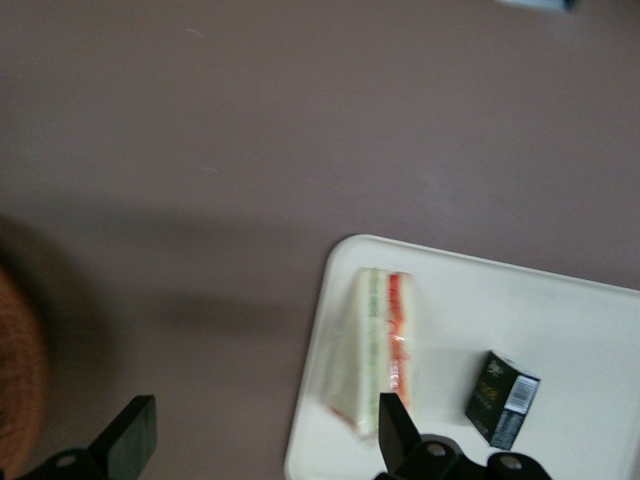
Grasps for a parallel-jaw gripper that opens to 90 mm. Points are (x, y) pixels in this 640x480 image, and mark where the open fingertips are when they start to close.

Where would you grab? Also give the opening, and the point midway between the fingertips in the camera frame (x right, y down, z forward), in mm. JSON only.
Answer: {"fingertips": [[467, 432], [507, 351]], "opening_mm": 86, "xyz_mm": [155, 139, 364]}

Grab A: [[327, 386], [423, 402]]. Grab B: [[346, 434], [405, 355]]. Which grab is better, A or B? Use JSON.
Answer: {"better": "A", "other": "slips"}

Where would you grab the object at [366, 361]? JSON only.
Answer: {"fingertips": [[331, 356], [428, 368]]}

